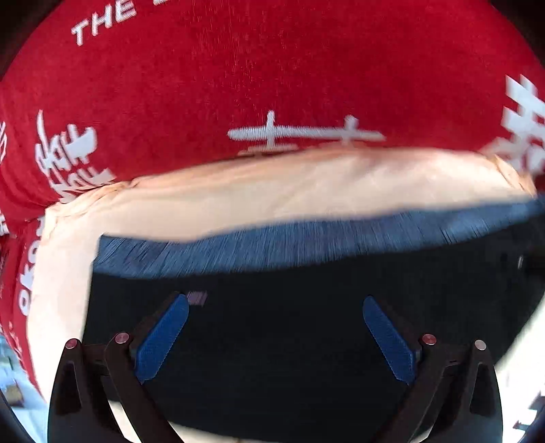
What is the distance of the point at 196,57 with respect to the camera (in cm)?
12.9

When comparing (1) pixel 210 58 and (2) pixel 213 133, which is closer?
(1) pixel 210 58

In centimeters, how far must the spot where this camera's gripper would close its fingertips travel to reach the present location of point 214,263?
6.9

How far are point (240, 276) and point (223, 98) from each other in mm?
159

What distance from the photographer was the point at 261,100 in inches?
6.47

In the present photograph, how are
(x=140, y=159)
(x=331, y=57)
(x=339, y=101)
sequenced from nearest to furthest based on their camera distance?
1. (x=331, y=57)
2. (x=339, y=101)
3. (x=140, y=159)

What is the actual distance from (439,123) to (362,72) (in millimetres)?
118

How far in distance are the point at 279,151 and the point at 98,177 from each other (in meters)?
0.264

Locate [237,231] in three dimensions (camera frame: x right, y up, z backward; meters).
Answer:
(-0.033, -0.002, -0.189)

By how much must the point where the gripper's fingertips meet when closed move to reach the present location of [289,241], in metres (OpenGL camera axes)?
(0.014, 0.025, -0.048)

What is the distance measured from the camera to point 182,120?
175 mm

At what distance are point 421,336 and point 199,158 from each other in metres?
0.252

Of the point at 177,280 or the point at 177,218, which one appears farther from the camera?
the point at 177,218

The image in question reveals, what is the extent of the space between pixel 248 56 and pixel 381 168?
0.188m

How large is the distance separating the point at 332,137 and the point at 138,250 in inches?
9.26

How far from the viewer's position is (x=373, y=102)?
0.157 meters

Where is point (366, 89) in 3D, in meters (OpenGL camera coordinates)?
(0.084, 0.128, -0.148)

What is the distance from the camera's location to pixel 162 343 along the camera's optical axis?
7.7 cm

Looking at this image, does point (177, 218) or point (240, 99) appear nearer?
point (240, 99)

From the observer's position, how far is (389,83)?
0.454 feet

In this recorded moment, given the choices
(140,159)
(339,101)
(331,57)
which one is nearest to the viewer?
(331,57)

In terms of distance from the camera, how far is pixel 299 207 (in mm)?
218

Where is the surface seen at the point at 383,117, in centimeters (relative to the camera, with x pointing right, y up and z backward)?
(11.1, 11.3, -17.0)

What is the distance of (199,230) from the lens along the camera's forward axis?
223 mm

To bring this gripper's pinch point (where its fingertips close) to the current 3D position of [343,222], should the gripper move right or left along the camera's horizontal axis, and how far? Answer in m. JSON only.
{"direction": "right", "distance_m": 0.064}

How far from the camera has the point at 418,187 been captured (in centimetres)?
20.4

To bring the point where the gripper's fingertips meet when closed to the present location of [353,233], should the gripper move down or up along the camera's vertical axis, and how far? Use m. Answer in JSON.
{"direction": "up", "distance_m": 0.031}
